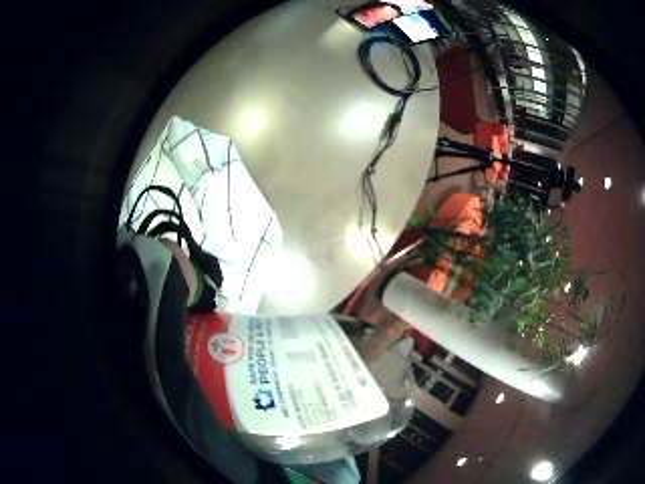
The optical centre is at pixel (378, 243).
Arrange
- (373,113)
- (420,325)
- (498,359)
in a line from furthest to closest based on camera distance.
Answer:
(420,325), (498,359), (373,113)

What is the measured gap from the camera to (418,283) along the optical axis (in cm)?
150.1

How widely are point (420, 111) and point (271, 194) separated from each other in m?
0.362

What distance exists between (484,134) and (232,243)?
284.3 centimetres

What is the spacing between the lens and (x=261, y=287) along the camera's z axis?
21.9 centimetres

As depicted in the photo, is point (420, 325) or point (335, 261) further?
point (420, 325)

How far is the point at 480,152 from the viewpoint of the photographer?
52.8 cm

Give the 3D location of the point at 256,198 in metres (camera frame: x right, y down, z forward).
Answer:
(-0.160, -0.060, 0.174)

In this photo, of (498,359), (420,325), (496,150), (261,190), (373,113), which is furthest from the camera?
(496,150)

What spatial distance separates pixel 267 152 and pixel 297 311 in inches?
11.21

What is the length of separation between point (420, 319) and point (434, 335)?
196 mm

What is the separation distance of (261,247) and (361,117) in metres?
0.263

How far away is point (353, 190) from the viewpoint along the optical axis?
0.280 meters

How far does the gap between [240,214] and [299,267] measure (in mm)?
132

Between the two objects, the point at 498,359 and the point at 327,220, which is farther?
the point at 498,359

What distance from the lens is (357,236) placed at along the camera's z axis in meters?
0.325

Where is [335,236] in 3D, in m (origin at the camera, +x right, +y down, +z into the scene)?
(-0.077, -0.013, 0.292)

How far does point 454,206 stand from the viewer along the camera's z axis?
1.690m

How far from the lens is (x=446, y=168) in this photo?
1.619 metres

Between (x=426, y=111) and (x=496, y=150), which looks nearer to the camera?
(x=426, y=111)

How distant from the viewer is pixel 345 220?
11.58 inches

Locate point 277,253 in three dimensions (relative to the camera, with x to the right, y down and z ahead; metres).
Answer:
(-0.155, 0.014, 0.223)

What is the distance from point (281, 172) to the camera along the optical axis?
188 mm
